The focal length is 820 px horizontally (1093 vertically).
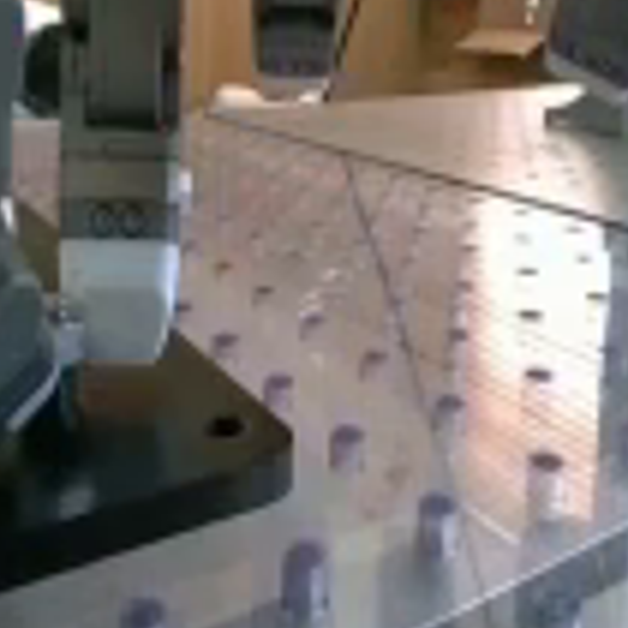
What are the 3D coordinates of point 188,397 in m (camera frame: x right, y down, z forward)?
(-0.023, 0.011, 0.146)

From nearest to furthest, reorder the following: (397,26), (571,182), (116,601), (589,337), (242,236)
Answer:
(116,601) → (589,337) → (242,236) → (571,182) → (397,26)

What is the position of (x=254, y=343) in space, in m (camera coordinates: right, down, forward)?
(-0.014, 0.005, 0.192)

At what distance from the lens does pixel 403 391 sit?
170 mm

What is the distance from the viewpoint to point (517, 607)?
0.369 ft

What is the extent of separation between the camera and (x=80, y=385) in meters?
0.13

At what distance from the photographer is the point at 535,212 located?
1.018 feet

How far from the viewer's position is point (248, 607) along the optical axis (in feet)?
0.36

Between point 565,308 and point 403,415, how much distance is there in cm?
7.7

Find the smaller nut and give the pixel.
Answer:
(62, 319)

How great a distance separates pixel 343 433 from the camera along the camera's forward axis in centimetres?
15.3

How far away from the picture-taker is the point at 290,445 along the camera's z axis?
0.13 meters

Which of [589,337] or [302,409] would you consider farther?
[589,337]

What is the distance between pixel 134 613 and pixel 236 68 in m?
2.94

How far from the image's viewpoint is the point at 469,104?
2.123 feet

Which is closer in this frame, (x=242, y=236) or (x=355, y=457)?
(x=355, y=457)

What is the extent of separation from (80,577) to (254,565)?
2.4 cm

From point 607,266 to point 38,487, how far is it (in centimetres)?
18.7
